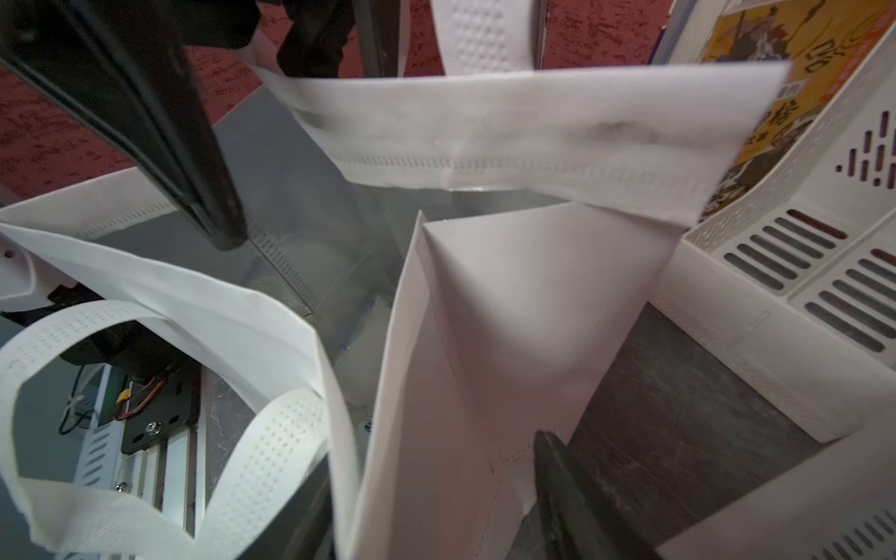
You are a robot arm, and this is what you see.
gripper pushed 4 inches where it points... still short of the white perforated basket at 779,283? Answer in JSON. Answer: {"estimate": true}
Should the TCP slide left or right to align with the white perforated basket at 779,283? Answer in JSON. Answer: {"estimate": "right"}
